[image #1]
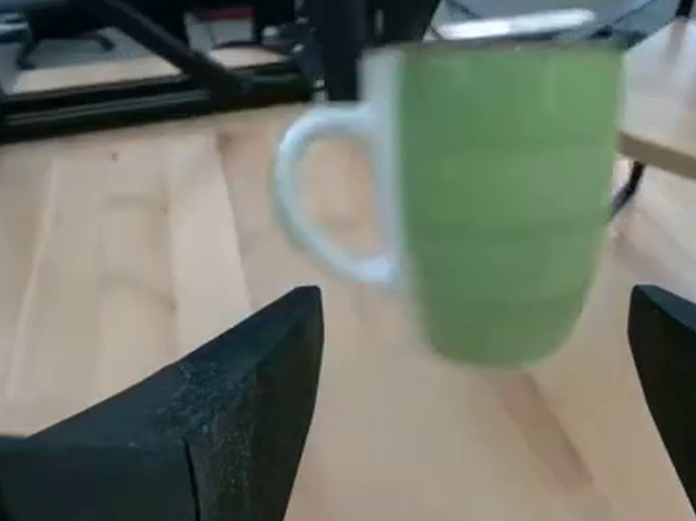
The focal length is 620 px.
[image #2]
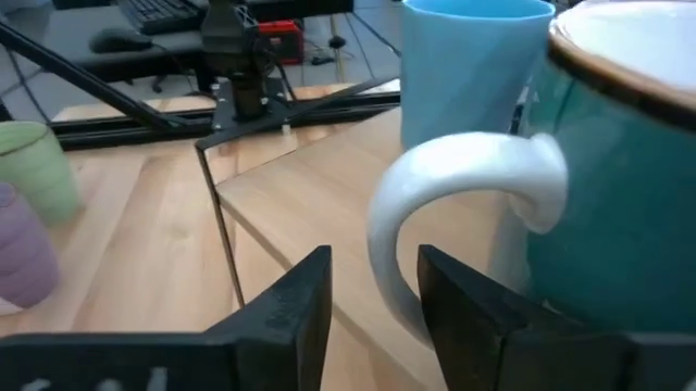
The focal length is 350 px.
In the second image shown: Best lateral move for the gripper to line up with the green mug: left.
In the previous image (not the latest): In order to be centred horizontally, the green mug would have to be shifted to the left.
